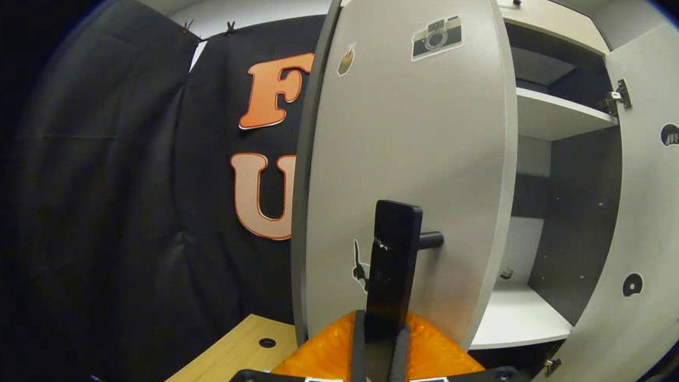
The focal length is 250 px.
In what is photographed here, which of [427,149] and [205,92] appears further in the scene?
[205,92]

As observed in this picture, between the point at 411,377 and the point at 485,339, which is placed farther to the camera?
the point at 485,339

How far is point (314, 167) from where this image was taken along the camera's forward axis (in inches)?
11.72

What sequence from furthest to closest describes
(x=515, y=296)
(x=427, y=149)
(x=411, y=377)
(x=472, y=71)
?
(x=515, y=296) → (x=427, y=149) → (x=472, y=71) → (x=411, y=377)

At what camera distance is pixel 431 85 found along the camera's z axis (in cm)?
13.0

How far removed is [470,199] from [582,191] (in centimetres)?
46.4

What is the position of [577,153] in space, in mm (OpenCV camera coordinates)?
(491, -100, 330)

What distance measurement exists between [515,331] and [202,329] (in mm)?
1043

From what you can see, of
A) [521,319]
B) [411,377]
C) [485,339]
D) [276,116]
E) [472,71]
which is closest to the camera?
[411,377]

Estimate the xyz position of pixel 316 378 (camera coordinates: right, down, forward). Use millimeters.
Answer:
(-11, 74, 62)

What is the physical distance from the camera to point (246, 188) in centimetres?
76.5

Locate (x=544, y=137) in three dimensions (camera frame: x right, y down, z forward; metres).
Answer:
(0.475, -0.152, 0.422)

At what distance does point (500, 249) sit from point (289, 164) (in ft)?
2.22

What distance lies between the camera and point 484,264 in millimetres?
93

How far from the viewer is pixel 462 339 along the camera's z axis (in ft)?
0.31

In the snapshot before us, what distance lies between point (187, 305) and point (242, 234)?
405 mm

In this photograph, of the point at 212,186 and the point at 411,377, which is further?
the point at 212,186

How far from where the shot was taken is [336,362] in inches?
3.01

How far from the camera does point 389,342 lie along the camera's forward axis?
0.331 feet

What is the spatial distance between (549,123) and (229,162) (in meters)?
0.89

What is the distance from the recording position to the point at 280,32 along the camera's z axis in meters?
0.75

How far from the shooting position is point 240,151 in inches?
30.03

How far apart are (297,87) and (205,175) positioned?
454 mm
